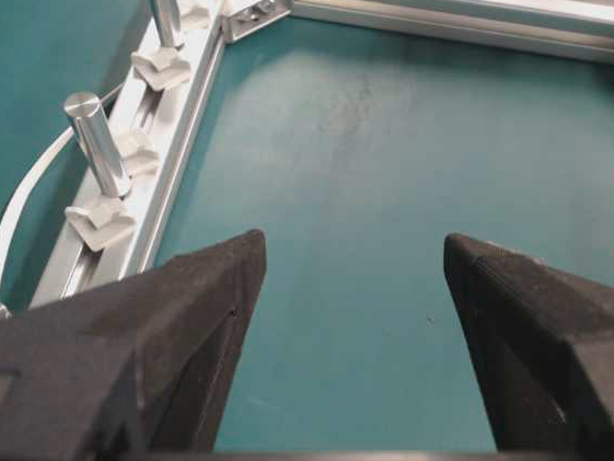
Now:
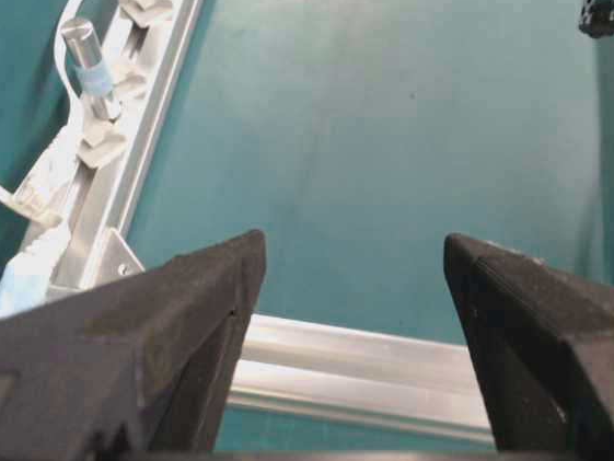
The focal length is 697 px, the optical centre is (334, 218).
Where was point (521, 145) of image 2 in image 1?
hidden
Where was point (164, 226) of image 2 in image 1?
out of view
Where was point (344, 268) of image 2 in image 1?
out of view
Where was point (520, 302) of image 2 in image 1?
on the gripper
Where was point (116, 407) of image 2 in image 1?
on the gripper
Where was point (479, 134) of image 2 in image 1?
hidden
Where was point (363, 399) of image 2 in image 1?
out of view
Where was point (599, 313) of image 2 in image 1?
on the gripper
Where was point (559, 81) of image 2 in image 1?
hidden
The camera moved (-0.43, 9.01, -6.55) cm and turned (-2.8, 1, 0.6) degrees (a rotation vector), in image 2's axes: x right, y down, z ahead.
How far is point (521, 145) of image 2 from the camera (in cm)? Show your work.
Same point in image 1: hidden, so can't triangulate
Depth: about 34.7 cm
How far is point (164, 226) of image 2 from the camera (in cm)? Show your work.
Same point in image 1: out of view, so can't triangulate
Depth: about 31.4 cm
